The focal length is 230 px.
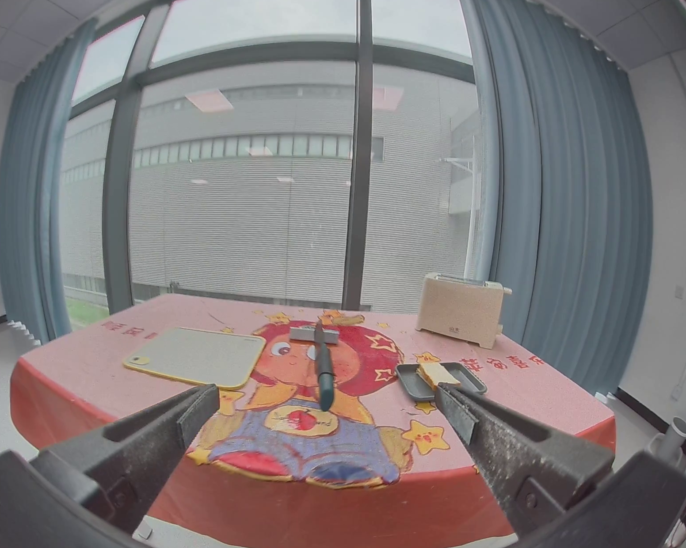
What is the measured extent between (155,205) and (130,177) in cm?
31.2

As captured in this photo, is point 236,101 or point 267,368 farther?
point 236,101

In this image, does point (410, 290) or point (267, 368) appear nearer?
point (267, 368)

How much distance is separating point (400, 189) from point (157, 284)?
1492 millimetres

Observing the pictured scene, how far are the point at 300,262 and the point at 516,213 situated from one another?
1023mm

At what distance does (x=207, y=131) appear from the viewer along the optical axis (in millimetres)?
1003

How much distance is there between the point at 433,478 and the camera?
20.8cm

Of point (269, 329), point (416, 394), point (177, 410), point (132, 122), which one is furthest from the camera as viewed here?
point (132, 122)

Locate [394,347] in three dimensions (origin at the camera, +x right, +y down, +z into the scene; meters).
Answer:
(0.128, 0.179, 0.550)

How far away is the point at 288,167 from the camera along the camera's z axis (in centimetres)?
106.2

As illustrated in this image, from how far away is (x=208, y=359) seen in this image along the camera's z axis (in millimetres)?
395

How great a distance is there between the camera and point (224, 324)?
22.53 inches

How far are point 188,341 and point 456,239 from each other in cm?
119.1

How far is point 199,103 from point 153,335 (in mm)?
1277

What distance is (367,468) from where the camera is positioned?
22.2 centimetres

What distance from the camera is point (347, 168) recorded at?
3.517 feet

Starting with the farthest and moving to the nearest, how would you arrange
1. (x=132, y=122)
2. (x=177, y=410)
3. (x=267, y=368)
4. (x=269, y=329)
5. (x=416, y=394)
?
(x=132, y=122) → (x=269, y=329) → (x=267, y=368) → (x=416, y=394) → (x=177, y=410)

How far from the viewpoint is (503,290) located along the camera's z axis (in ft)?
1.76

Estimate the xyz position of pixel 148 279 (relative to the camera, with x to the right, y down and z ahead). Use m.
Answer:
(-1.211, 0.029, 1.156)

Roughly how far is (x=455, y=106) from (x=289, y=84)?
33.98 inches

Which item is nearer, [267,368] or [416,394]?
[416,394]

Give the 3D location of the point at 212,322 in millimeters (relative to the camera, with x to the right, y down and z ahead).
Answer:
(-356, 134, 568)

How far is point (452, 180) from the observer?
1067 mm
